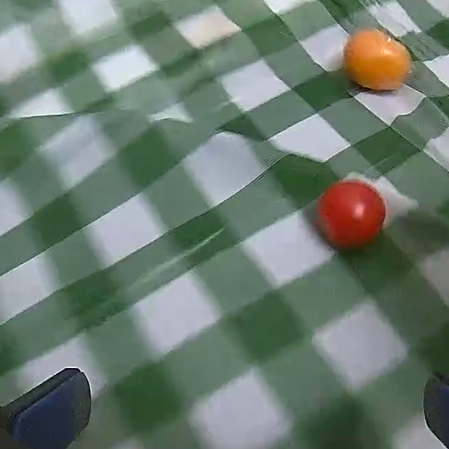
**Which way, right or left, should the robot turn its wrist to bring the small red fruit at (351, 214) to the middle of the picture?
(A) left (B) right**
B

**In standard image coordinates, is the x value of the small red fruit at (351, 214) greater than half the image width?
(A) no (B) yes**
B

